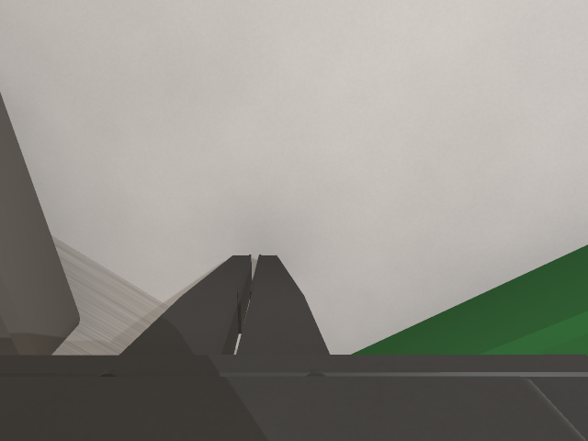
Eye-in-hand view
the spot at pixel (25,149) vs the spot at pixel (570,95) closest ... spot at pixel (570,95)
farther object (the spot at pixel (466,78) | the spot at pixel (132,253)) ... spot at pixel (132,253)
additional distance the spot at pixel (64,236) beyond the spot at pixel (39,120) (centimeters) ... 2.1
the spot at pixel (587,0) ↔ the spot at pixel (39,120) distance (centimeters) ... 15.8
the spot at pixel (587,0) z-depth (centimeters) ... 9.2
